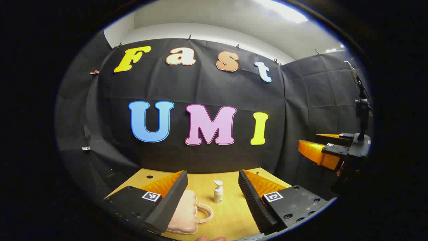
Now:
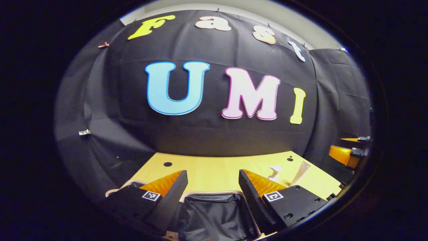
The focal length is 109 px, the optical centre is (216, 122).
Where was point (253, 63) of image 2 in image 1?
[211, 97]
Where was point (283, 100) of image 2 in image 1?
[240, 126]
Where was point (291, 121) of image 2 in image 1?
[252, 143]
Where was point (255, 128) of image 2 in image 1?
[216, 151]
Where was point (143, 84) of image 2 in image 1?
[128, 118]
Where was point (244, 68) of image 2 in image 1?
[202, 103]
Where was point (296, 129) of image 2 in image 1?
[260, 149]
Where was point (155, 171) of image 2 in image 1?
[141, 181]
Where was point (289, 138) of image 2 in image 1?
[255, 156]
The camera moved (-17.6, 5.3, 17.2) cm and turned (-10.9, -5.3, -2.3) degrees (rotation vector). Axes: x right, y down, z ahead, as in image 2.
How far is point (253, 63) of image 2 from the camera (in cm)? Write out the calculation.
Same point in image 1: (211, 97)
Lens distortion: too large to triangulate
Depth by eye ≈ 51.5 cm
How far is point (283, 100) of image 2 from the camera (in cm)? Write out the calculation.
Same point in image 1: (240, 126)
Lens distortion: too large to triangulate
Depth by eye ≈ 59.0 cm
